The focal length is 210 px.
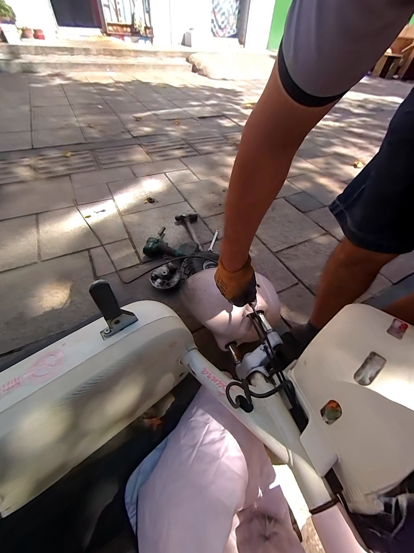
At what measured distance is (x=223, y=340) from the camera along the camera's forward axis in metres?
0.634

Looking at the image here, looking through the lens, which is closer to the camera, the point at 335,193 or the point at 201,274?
the point at 201,274

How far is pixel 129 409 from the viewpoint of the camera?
0.511 metres

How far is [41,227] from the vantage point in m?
1.087

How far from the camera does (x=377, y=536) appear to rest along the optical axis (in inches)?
11.70

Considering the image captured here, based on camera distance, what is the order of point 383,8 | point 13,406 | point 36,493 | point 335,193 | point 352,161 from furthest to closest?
1. point 352,161
2. point 335,193
3. point 36,493
4. point 13,406
5. point 383,8

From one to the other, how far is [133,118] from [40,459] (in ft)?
9.189

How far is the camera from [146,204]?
4.224 ft

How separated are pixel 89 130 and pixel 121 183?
1103 millimetres

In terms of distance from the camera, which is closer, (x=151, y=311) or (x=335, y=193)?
(x=151, y=311)

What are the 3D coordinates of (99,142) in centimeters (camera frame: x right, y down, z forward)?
(-97.9, -122.1, 193.3)

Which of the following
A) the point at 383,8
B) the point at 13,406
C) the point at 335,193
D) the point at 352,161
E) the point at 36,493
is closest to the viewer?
the point at 383,8

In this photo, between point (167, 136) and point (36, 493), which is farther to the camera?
point (167, 136)

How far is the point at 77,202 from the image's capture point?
1.234 metres

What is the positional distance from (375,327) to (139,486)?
64.7 centimetres

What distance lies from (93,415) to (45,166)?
1.806m

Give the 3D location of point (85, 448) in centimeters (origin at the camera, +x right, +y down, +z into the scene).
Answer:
(-27.5, 38.8, 48.0)

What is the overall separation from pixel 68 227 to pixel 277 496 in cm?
133.6

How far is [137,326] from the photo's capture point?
0.475 m

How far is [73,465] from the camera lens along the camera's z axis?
0.485 metres

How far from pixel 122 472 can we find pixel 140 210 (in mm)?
1149

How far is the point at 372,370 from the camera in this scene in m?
0.354

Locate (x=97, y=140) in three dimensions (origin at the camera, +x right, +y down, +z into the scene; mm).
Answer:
(-1001, -1245, 1949)
